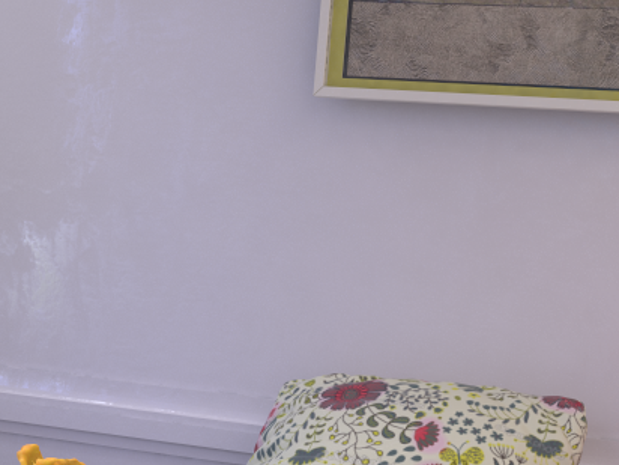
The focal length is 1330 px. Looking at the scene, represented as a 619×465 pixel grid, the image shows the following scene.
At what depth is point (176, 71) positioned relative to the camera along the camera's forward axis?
104 inches

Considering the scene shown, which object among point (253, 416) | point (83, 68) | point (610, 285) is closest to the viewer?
point (610, 285)

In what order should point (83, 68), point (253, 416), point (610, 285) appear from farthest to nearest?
point (83, 68)
point (253, 416)
point (610, 285)

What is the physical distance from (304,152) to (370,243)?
217 mm

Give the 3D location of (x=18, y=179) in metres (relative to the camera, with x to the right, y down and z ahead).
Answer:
(-0.58, -0.10, 2.76)

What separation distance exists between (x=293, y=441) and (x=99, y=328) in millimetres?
638

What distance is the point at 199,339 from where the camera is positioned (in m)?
2.60

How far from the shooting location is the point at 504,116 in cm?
240

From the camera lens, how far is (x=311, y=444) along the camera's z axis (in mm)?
2155

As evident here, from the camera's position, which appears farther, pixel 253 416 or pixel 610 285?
pixel 253 416

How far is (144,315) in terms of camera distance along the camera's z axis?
2.64m

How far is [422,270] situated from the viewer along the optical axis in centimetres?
245

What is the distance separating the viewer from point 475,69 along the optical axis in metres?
2.36

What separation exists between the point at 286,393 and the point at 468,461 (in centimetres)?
43

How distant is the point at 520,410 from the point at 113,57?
3.61ft

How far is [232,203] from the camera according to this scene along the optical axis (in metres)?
2.59

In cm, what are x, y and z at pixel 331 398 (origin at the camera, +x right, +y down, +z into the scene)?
(4, 28, 226)

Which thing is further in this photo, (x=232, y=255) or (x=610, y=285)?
(x=232, y=255)

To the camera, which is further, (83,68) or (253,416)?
(83,68)

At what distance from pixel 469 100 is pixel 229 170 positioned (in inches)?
20.1

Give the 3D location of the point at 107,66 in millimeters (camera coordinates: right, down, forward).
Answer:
(-397, -325, 2694)

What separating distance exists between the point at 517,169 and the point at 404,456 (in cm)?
60

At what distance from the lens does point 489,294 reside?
7.87 feet
